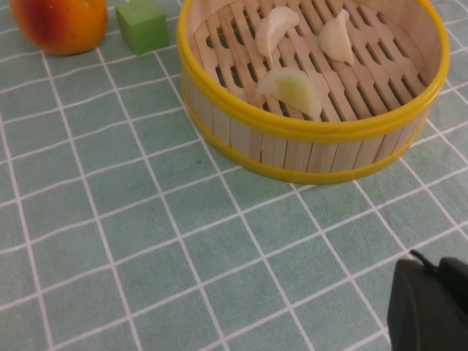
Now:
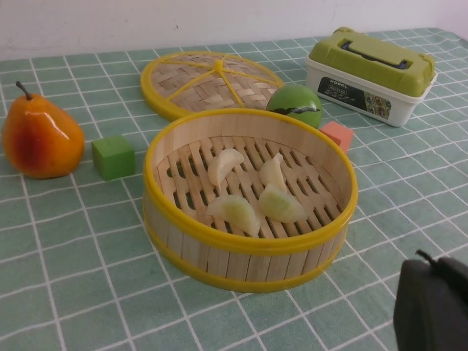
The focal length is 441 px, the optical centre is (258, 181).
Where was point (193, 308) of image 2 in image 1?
[247, 202]
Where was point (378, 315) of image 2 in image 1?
[466, 208]
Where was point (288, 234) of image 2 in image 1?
[357, 115]
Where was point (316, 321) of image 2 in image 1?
[391, 216]
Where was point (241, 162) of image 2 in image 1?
[296, 24]
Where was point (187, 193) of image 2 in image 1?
[232, 67]
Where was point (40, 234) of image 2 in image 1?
[70, 121]
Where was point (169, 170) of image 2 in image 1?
[208, 38]
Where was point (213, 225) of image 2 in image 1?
[265, 107]
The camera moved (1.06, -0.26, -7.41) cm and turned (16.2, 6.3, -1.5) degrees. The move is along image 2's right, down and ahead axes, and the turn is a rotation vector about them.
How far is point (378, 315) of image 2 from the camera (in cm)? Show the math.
In image 1: (466, 208)
Lens distortion: small
With the camera's turn undone = (466, 208) rotated by (-16.2, -6.3, 1.5) degrees = (417, 340)
Parallax in x = 417 − 378 = 39 px
Pixels from centre = 417 − 258 = 159 px
Depth = (focal length × move right − pixels from centre × move ahead) / parallax = (441 × 1.06 − 159 × (-7.41)) / 39 = (467.46 − (-1178.19)) / 39 = 1645.65 / 39 = 42.2 cm
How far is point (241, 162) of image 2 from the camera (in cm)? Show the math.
In image 1: (296, 24)
Lens distortion: small
With the camera's turn undone = (296, 24) rotated by (-16.2, -6.3, 1.5) degrees = (249, 156)
Parallax in x = 249 − 241 = 8 px, too small to triangulate
Estimated depth ≈ 50.9 cm
